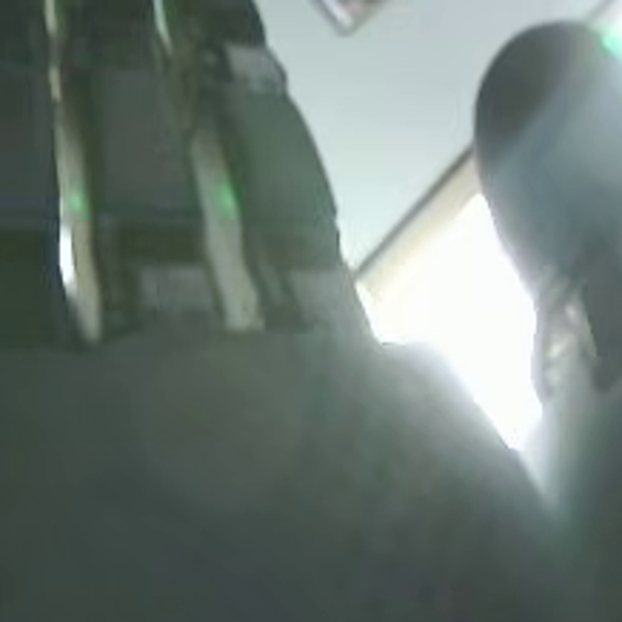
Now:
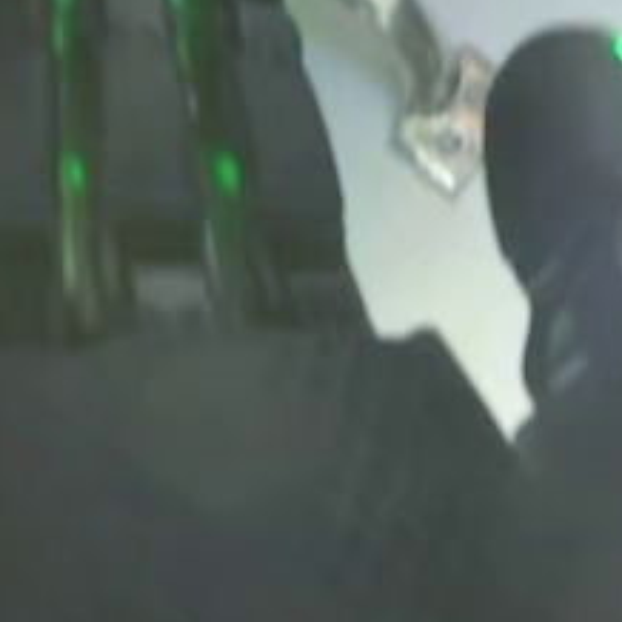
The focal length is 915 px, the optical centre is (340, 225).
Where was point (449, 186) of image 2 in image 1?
[345, 24]
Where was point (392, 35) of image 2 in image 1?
out of view
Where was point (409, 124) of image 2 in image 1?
out of view
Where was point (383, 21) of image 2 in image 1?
out of view
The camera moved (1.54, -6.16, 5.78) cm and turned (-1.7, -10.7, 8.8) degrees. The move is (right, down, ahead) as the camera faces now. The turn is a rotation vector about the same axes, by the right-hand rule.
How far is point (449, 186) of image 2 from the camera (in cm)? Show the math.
Match in image 1: (345, 24)
Lens distortion: small
With the camera's turn undone = (345, 24) rotated by (1.7, 10.7, -8.8) degrees = (484, -20)
Disparity in y = -20 - 186 = -206 px
Pixels from centre = -20 - 225 = -245 px
Depth = (focal length · move down - pixels from centre · move ahead) / disparity = (915 · (-6.16) - (-245) · 5.78) / (-206) = (-5636.4 - (-1416.1)) / (-206) = -4220.3 / (-206) = 20.5 cm
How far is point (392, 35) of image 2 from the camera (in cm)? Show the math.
Match in image 1: out of view, so can't triangulate
Depth by eye ≈ 19.6 cm
